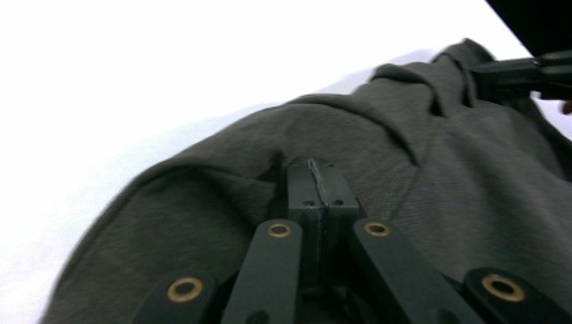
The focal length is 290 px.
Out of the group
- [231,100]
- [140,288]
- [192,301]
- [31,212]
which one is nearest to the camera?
[192,301]

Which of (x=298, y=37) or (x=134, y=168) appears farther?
(x=298, y=37)

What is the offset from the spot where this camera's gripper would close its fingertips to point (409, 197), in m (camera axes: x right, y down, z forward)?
(0.040, 0.007, 0.005)

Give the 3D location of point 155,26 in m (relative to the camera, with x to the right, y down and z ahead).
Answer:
(-0.083, -0.086, 0.185)

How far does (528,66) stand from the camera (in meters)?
0.214

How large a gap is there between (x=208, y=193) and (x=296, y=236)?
0.041 metres

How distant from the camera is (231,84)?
188mm

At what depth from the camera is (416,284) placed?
0.176ft

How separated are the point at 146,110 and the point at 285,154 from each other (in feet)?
0.318

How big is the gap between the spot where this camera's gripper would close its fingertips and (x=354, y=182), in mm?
17

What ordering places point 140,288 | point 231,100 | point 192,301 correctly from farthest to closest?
point 231,100 > point 140,288 > point 192,301

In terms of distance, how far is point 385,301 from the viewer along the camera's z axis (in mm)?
54

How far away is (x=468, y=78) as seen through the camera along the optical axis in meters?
0.218

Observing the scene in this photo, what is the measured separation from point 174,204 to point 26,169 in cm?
8.9

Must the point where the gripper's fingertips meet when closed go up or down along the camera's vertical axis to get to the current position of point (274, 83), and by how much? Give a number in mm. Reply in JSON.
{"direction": "up", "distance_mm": 62}

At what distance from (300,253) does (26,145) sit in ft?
0.474

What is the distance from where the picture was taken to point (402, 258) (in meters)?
0.061

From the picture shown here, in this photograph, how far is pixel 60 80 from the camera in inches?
5.94

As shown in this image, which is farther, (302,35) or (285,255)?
(302,35)

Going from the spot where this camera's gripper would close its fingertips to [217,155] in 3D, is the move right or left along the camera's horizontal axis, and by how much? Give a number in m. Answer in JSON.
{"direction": "left", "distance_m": 0.032}

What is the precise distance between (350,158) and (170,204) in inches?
2.78

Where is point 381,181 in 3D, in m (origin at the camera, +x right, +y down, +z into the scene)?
(0.039, 0.008, 0.119)

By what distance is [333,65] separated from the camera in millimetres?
231

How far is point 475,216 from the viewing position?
127 millimetres

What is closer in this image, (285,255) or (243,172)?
(285,255)

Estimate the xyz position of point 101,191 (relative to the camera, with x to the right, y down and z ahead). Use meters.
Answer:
(-0.087, 0.014, 0.138)

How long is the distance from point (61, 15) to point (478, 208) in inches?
9.47
